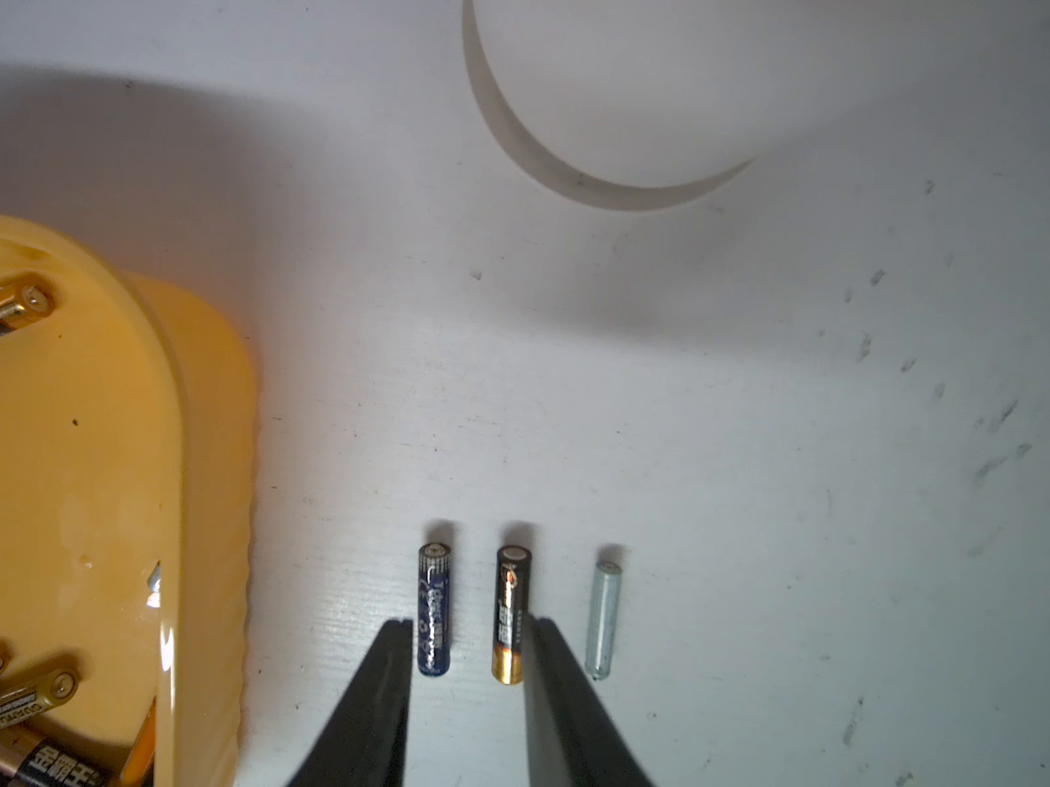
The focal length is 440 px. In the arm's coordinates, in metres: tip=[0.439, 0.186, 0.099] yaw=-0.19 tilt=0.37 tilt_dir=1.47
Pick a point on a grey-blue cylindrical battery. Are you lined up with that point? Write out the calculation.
Grey-blue cylindrical battery: pixel (432, 555)
Where the gripper would land: (469, 503)
Gap right in the picture ≈ -0.014 m
Gap up in the picture ≈ -0.017 m
Picture right, in the arm's axes = (cos(yaw), sin(yaw)) = (cos(-0.19), sin(-0.19)) = (0.982, -0.189)
Picture up, in the arm's axes = (-sin(yaw), cos(yaw)) = (0.189, 0.982)
Move = gap right × picture right + gap up × picture up = -0.014 × (0.982, -0.189) + (-0.017) × (0.189, 0.982) = (-0.017, -0.014) m
Goal = tip + move = (0.439, 0.186) + (-0.017, -0.014) = (0.422, 0.172) m
Distance to move = √((-0.017)² + (-0.014)²) = 0.022 m
Lined up (within 0.02 m)? 0.022 ≥ 0.02, so no
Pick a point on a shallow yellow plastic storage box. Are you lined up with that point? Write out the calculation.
Shallow yellow plastic storage box: pixel (39, 463)
Where the gripper would land: (469, 503)
Gap right in the picture ≈ -0.180 m
Gap up in the picture ≈ 0.014 m
Picture right, in the arm's axes = (cos(yaw), sin(yaw)) = (cos(-0.19), sin(-0.19)) = (0.982, -0.189)
Picture up, in the arm's axes = (-sin(yaw), cos(yaw)) = (0.189, 0.982)
Move = gap right × picture right + gap up × picture up = -0.180 × (0.982, -0.189) + 0.014 × (0.189, 0.982) = (-0.174, 0.048) m
Goal = tip + move = (0.439, 0.186) + (-0.174, 0.048) = (0.265, 0.234) m
Distance to move = √((-0.174)² + 0.048²) = 0.180 m
Lined up (within 0.02 m)? 0.180 ≥ 0.02, so no
